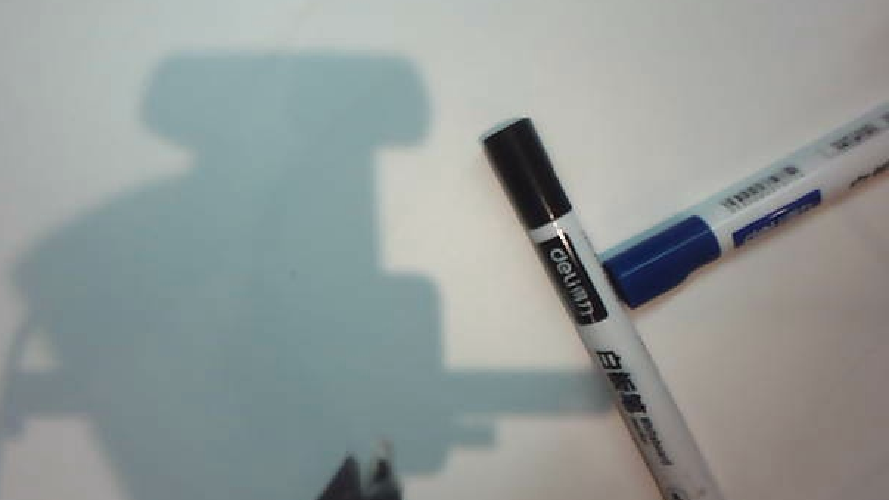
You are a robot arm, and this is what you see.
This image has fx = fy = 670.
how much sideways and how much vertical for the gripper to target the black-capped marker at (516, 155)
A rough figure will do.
0.03 m right and 0.00 m up.
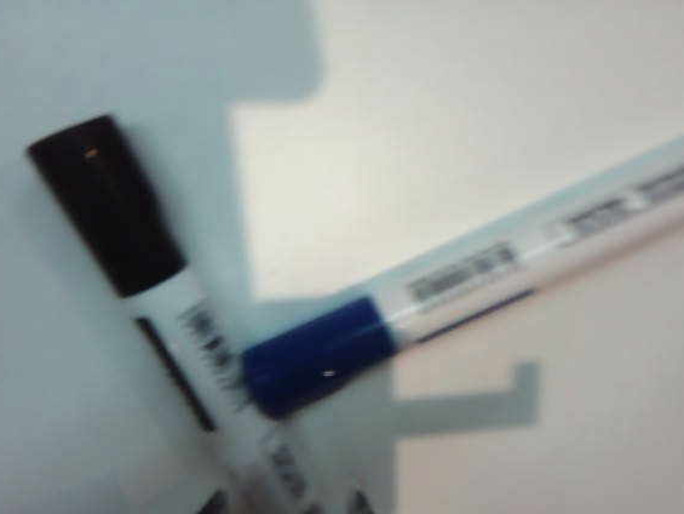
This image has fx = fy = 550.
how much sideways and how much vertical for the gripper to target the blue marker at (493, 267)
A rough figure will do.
0.04 m right and 0.03 m up.
